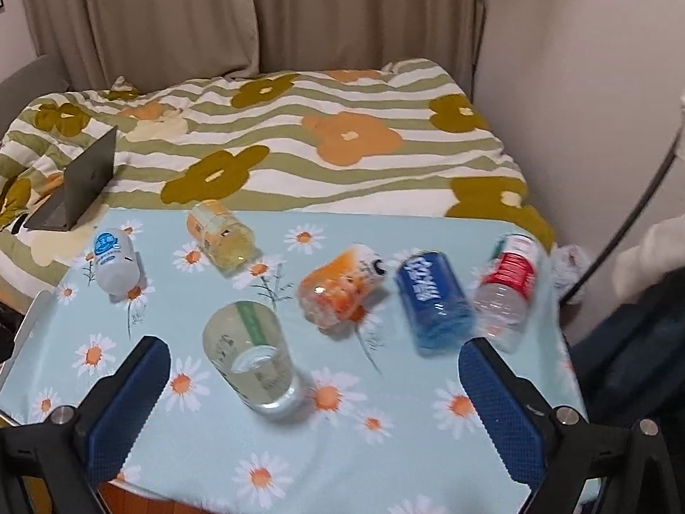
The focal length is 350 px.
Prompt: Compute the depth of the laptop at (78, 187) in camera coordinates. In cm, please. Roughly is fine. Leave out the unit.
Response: 79

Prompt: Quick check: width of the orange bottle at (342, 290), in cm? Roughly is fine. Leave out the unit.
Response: 5

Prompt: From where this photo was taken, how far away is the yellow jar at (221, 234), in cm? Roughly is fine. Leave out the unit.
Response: 40

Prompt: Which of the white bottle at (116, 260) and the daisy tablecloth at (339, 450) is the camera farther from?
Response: white bottle

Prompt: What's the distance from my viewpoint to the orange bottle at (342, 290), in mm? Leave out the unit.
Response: 337

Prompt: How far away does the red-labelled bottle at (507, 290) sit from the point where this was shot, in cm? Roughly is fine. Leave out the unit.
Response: 31

